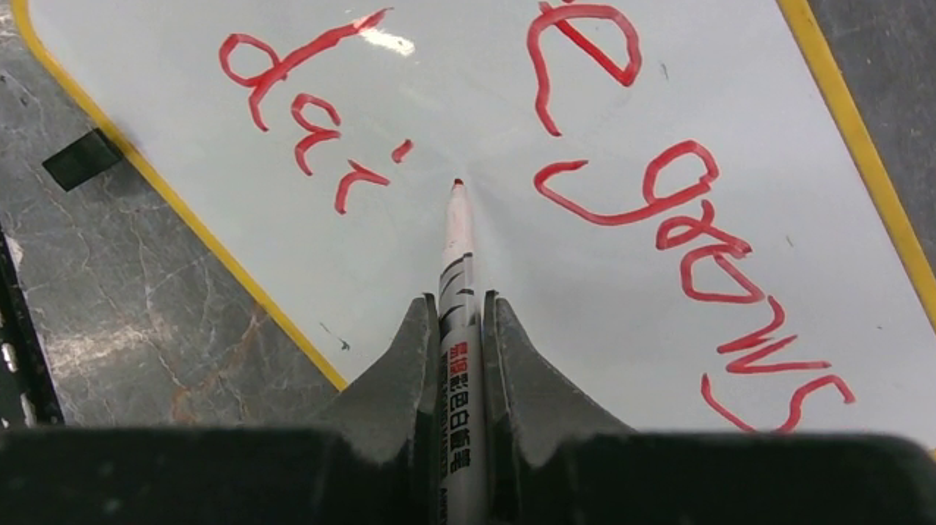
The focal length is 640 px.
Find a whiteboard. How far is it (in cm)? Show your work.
Pixel: (332, 46)
Endpoints: (76, 97), (885, 176)
Size in pixels = sqrt((885 - 76)**2 + (176 - 97)**2) = 813 px
Physical size ~ 26.0 cm
Distance from the camera = focal length * physical size / size in pixels = 640 * 26.0 / 813 = 20.5 cm
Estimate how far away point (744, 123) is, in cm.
17.4
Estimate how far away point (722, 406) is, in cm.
21.9
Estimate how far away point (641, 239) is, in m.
0.197
